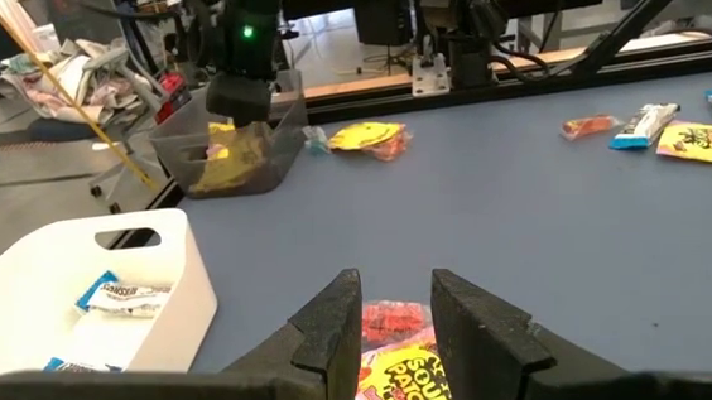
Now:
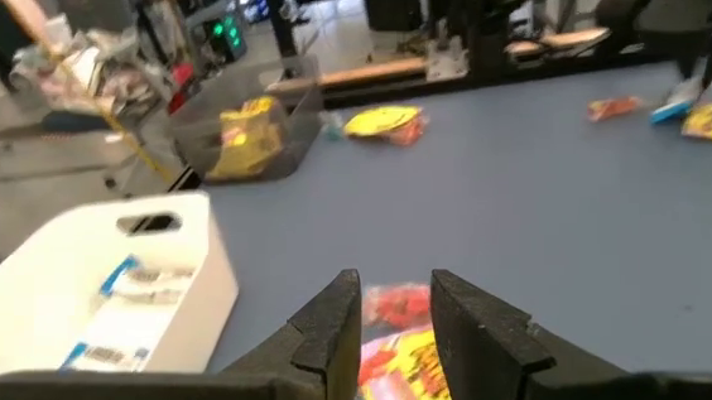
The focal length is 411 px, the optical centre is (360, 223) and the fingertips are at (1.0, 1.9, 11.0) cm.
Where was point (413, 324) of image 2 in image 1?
[389, 341]
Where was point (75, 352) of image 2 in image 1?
[48, 368]
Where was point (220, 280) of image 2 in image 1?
[199, 295]
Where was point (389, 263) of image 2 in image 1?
[368, 278]
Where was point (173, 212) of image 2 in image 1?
[152, 228]
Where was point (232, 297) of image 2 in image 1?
[211, 312]
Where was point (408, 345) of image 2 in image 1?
[384, 361]
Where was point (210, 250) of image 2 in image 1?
[188, 265]
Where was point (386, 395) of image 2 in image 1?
out of view
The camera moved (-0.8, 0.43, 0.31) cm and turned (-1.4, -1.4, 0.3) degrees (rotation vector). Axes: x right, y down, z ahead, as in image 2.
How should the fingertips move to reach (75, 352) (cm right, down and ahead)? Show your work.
Match in image 1: (48, 368)
Lens distortion: small
Corrected for the turn = (48, 368) rotated by (1.4, 1.4, -0.3) degrees = (67, 356)
Shift in x = 67 - 75 = -8 px, too small to triangulate
Depth ≈ 26.9 cm
Right of the camera ≈ -19.0 cm
Down from the camera ≈ 8.6 cm
From the fingertips = (right, down, depth) - fingertips = (-19.0, 8.6, 26.9) - (1.0, 1.9, 11.0) = (-20.0, 6.7, 15.9) cm
Would the fingertips close on that exact spot? no
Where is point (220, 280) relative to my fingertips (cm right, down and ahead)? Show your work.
Match in image 1: (199, 295)
Lens distortion: small
Corrected for the turn = (199, 295) rotated by (1.4, 1.4, -0.3) degrees = (211, 285)
Shift in x = 211 - 220 = -9 px, too small to triangulate
Depth ≈ 29.1 cm
Right of the camera = (x - centre x) · depth / focal length = (220 - 360) · 29.1 / 411 = -9.9 cm
Down from the camera = (y - centre y) · depth / focal length = (280 - 223) · 29.1 / 411 = 4.0 cm
From the fingertips = (right, down, depth) - fingertips = (-9.9, 4.0, 29.1) - (1.0, 1.9, 11.0) = (-10.9, 2.1, 18.1) cm
Would the fingertips close on that exact spot? no
